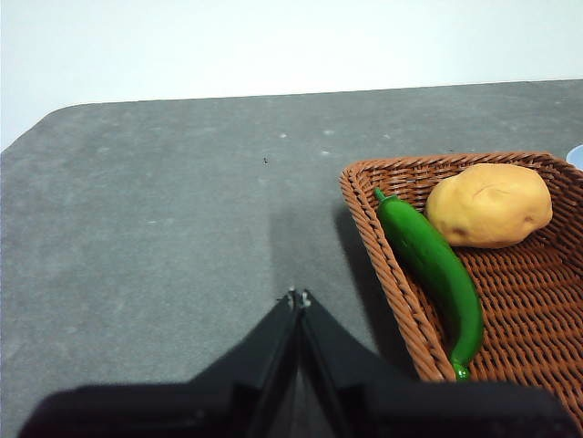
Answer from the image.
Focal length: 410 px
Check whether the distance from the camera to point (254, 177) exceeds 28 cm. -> yes
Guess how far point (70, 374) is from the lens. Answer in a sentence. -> Point (70, 374) sits 25.3 cm from the camera.
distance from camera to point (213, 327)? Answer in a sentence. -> The distance between the lens and point (213, 327) is 28.4 cm.
